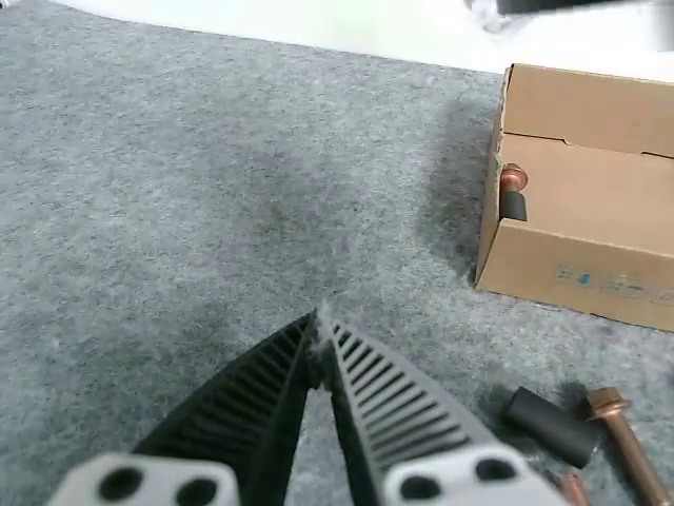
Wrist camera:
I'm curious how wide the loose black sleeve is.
1.7 centimeters.
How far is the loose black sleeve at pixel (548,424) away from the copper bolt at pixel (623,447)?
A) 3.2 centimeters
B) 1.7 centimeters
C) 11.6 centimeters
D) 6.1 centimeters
A
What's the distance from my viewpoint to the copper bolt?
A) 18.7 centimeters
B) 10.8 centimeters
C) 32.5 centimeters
A
